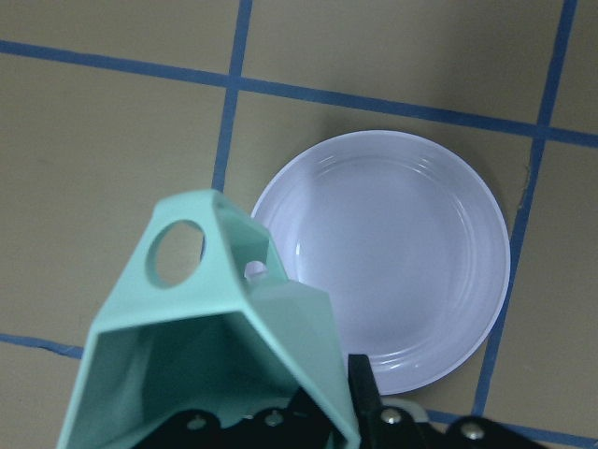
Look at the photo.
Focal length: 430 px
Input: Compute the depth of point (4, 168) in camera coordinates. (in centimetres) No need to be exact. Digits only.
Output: 36
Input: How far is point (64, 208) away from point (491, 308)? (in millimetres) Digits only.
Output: 347
